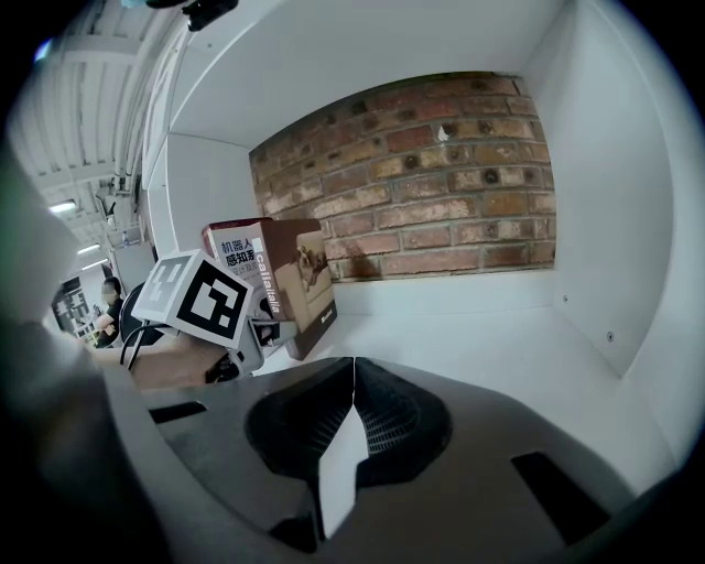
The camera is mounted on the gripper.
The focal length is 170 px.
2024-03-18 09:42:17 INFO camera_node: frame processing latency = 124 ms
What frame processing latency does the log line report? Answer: The log line reports a frame processing latency of 124 ms.
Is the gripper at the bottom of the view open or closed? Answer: The gripper appears to be closed.
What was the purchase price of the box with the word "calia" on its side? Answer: The purchase price cannot be determined from the photo.
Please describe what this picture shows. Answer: A wide-angle view over a dark gripper shows a white shelf compartment with a brick-patterned back, books or boxes standing at its left side, a cube bearing a black-and-white square marker in front of them, and a room with a person in the background.
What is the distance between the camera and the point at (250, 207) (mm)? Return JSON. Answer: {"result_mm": 383}
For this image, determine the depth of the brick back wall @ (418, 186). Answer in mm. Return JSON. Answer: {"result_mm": 335}
